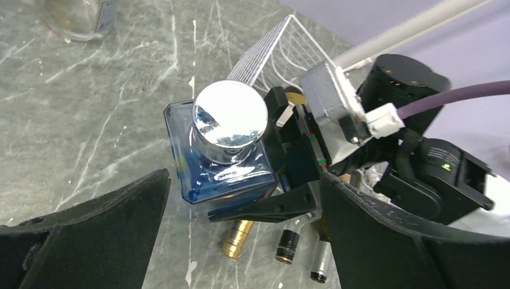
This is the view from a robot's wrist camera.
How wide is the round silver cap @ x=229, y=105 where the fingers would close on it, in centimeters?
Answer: 3.3 cm
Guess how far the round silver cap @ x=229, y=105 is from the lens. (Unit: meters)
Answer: 0.119 m
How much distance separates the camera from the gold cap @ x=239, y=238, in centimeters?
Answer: 38.5 cm
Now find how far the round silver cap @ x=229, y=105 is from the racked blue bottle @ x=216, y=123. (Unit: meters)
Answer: 0.011 m
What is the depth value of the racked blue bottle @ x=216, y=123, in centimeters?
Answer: 11.5 cm
